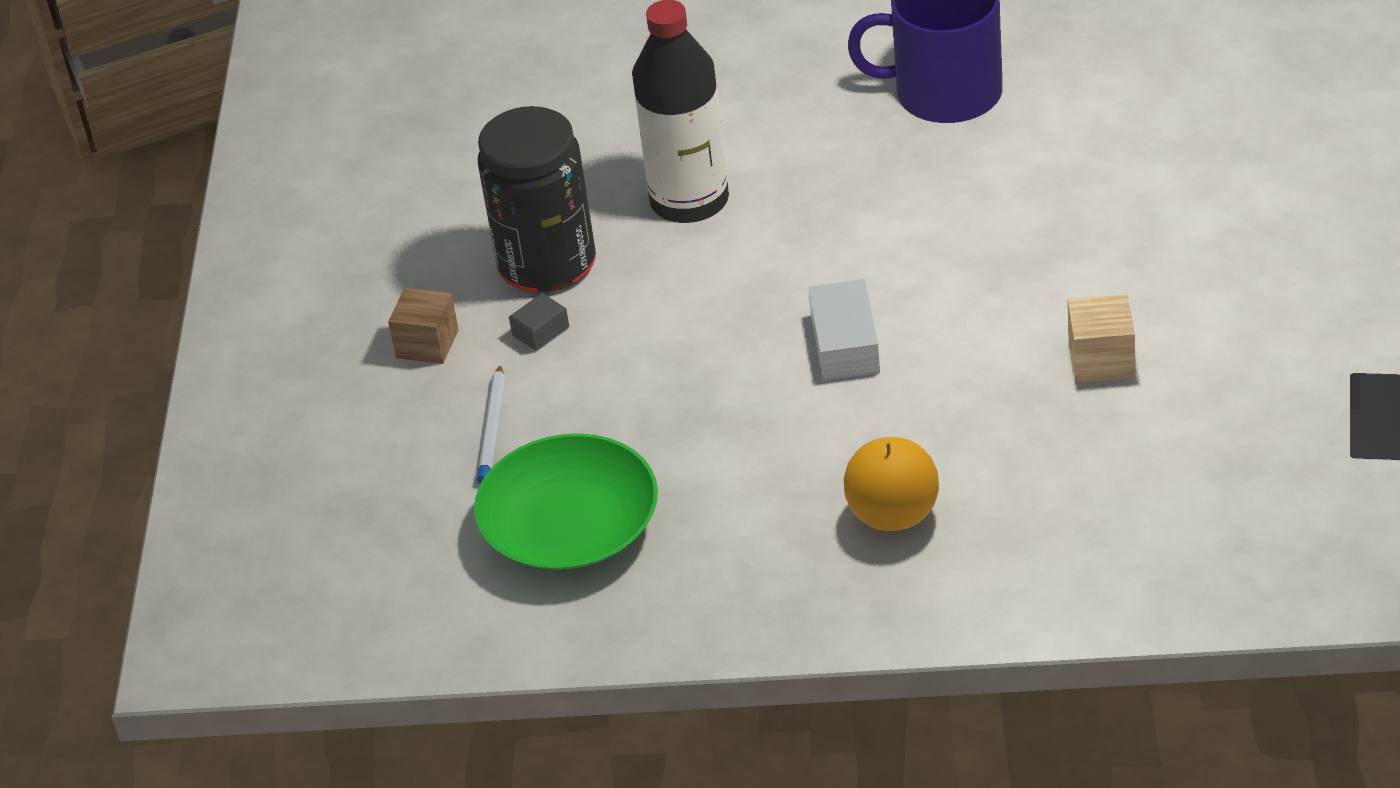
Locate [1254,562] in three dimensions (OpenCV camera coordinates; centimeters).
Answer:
(38.2, 11.6, 221.9)

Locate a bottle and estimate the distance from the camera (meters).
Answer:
(679, 119), 2.454 meters

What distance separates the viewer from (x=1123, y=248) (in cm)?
245.9

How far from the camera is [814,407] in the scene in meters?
2.368

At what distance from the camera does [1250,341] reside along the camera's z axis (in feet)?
7.790

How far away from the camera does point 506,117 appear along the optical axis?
2435mm

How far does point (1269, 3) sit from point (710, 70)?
1.672 ft

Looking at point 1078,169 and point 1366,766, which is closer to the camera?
point 1078,169

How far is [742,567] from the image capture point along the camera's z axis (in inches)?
89.00

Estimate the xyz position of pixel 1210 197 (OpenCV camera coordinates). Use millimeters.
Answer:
(394, -152, 2492)

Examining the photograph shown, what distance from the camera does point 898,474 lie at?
2231mm

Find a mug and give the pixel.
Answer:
(939, 56)

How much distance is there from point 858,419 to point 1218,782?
1039 mm

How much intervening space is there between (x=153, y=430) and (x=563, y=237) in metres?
1.414

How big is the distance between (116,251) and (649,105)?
65.92 inches

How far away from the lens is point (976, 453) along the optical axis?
2.319 m

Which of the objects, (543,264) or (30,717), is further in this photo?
(30,717)

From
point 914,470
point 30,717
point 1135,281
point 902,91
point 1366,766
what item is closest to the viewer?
point 914,470

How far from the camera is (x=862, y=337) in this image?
7.786ft
